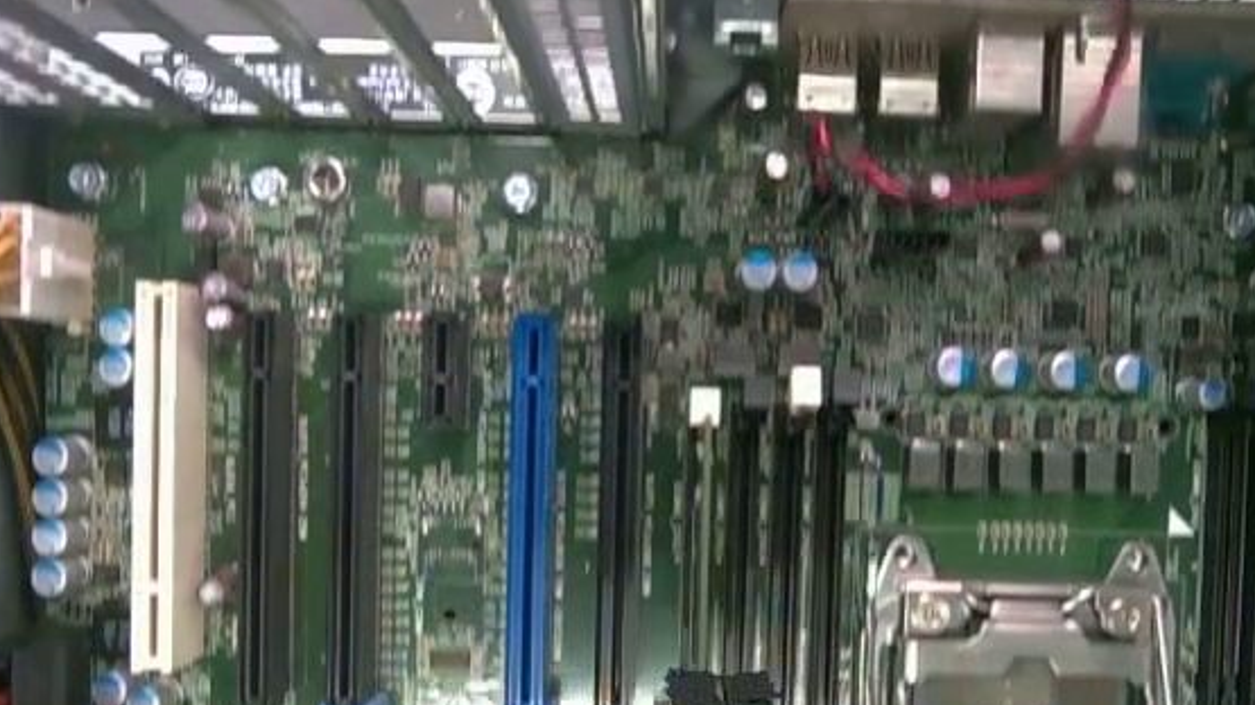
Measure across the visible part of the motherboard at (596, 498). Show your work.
Real size: about 26.3 cm
Opposite edges: (90, 527), (1203, 464)
Apparent size = sqrt((1203 - 90)^2 + (527 - 464)^2) = 1115 px
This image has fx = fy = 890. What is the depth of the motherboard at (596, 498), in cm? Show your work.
Distance = focal length * real size / apparent size = 890 * 26.3 / 1115 = 21.0 cm
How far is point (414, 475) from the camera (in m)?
0.208
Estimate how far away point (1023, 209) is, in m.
0.209
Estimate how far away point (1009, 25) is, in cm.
18.0
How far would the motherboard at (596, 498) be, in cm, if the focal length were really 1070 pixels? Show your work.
Distance = focal length * real size / apparent size = 1070 * 26.3 / 1115 = 25.2 cm
